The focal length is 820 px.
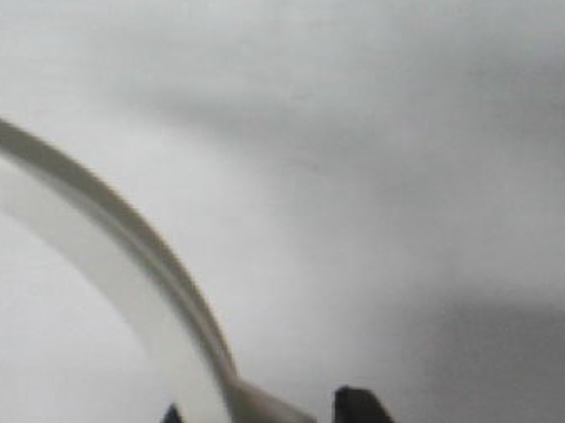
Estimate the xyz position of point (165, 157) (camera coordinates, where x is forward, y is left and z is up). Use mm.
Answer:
(197, 28, 13)

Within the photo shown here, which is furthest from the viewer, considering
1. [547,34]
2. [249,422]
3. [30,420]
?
[30,420]

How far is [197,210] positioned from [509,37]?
0.081 meters

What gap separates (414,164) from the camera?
19.1 cm

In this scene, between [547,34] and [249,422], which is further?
[547,34]

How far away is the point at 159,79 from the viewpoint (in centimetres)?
19.5

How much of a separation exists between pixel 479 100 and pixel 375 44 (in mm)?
27

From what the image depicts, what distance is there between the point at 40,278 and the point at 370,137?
88mm

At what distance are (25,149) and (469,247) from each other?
115mm

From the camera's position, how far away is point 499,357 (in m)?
0.193

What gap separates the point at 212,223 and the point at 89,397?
0.055 meters

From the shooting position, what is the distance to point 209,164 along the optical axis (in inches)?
7.71

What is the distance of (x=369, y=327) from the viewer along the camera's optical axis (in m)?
0.196

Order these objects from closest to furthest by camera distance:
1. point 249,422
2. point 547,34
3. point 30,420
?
point 249,422, point 547,34, point 30,420

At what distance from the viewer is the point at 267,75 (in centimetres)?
19.2

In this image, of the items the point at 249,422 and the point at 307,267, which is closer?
the point at 249,422

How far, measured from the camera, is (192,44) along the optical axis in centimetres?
19.3

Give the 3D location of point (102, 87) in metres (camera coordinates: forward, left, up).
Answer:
(0.196, 0.043, 0.030)

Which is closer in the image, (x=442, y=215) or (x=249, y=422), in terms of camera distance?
(x=249, y=422)

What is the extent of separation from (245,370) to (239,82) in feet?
0.229

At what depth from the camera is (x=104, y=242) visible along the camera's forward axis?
101 millimetres

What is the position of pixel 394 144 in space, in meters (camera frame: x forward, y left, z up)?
(0.191, -0.026, 0.016)

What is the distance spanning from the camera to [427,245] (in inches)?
7.58
